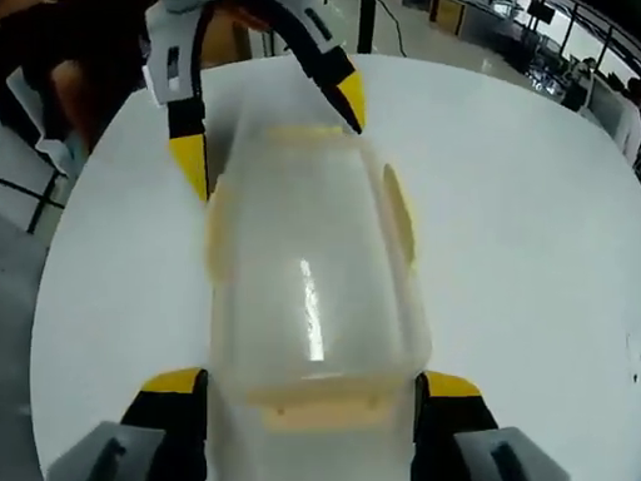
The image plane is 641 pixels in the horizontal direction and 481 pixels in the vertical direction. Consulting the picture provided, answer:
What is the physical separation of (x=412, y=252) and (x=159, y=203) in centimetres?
18.3

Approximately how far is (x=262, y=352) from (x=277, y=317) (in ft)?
0.068

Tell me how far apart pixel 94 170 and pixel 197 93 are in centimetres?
18.4

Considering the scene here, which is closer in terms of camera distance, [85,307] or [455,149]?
[85,307]

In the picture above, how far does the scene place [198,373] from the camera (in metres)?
0.092

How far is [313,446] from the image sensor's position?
4.01 inches

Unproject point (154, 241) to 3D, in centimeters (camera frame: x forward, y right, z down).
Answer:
(15.7, -11.4, 0.0)

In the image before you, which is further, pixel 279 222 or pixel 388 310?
pixel 279 222

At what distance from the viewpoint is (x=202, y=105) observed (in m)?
0.134

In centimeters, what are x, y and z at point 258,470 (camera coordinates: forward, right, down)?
(9.3, -3.0, 11.6)

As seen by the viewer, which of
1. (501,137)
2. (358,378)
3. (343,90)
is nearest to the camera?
(358,378)

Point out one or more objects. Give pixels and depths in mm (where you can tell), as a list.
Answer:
- white table (532, 238): 166 mm
- clear container (309, 288)

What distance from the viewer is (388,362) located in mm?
124

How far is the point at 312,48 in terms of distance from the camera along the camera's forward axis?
0.141m

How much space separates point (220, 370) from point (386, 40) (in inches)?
130.15

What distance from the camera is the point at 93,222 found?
6.50 inches

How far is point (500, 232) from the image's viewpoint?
167 mm

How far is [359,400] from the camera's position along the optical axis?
11.4 centimetres
